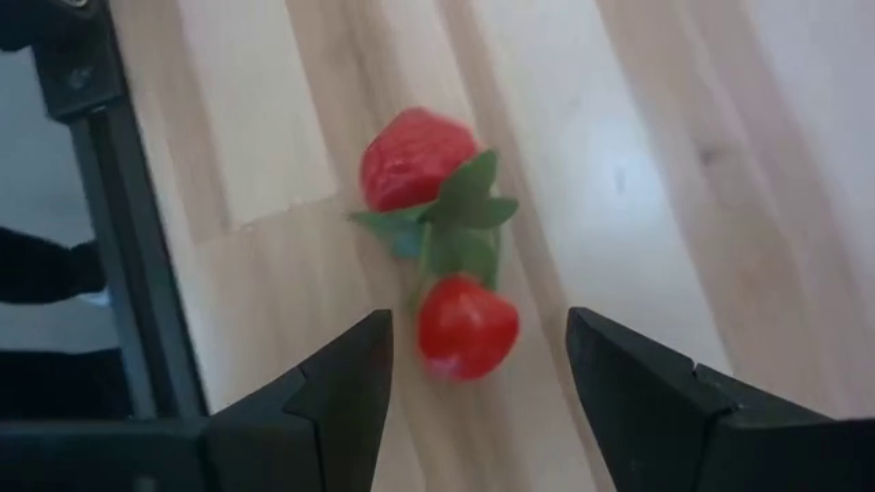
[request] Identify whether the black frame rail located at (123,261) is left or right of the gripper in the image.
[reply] To line up with the black frame rail located at (123,261), the gripper must shift left.
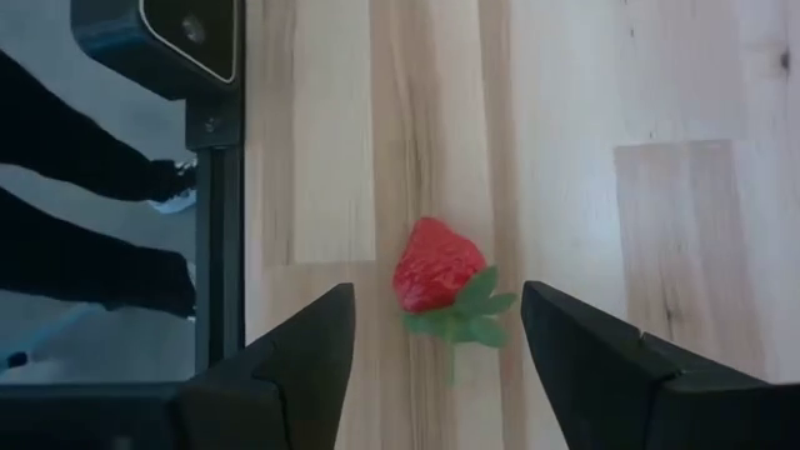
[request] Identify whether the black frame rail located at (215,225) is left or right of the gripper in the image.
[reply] To line up with the black frame rail located at (215,225), the gripper must shift left.
